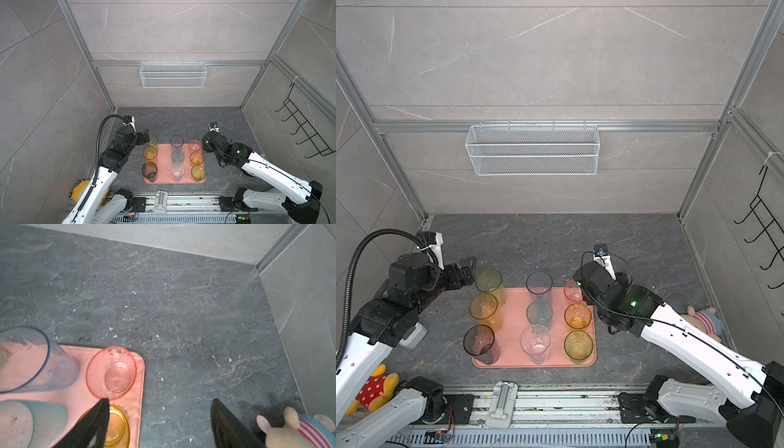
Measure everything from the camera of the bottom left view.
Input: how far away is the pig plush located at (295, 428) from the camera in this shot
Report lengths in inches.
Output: The depth of the pig plush located at (295, 428) is 10.8 inches.
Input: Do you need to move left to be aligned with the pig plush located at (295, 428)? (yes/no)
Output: no
